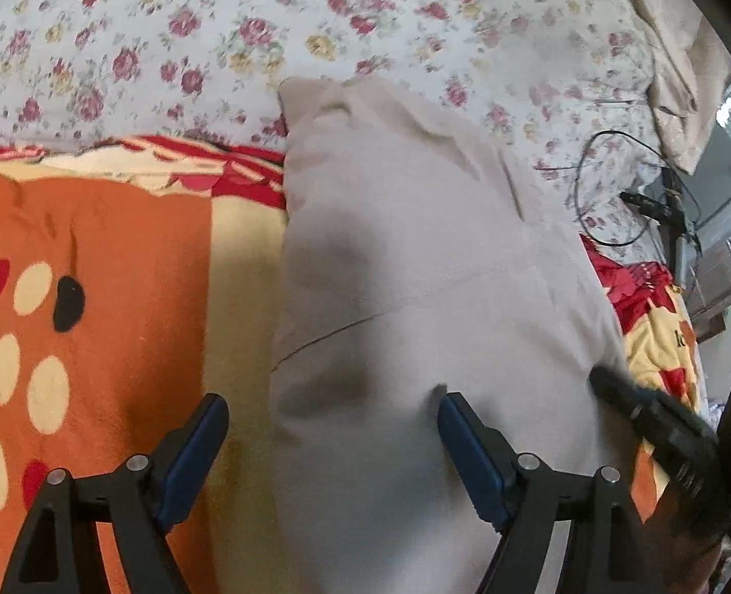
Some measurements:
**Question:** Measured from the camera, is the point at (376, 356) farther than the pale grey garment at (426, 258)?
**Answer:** No

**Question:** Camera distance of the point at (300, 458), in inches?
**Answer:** 4.0in from the camera.

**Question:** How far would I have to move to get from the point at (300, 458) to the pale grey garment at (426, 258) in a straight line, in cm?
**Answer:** It comes to 9.5cm.

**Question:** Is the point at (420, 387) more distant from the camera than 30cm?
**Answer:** No

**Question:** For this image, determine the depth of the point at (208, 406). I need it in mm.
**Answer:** The point at (208, 406) sits about 92mm away.

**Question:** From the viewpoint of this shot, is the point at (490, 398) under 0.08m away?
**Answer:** No

